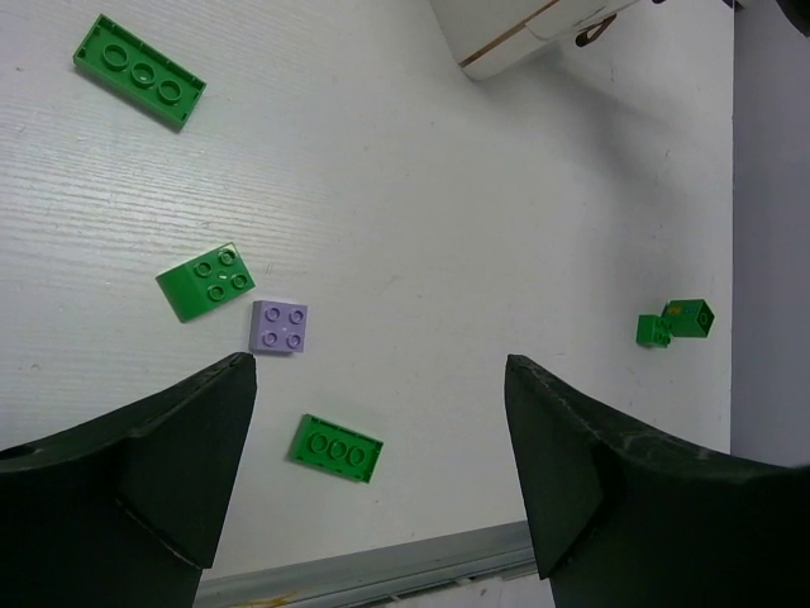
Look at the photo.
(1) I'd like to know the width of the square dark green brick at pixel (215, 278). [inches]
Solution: approximately 1.2 in
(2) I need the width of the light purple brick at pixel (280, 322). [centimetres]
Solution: approximately 3.4 cm
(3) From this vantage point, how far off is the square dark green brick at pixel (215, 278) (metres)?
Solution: approximately 0.301 m
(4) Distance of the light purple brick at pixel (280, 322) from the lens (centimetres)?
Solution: approximately 32.2 cm
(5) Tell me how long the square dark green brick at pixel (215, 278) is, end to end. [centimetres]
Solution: approximately 5.0 cm
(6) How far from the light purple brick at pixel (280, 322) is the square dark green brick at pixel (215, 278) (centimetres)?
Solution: approximately 4.9 cm
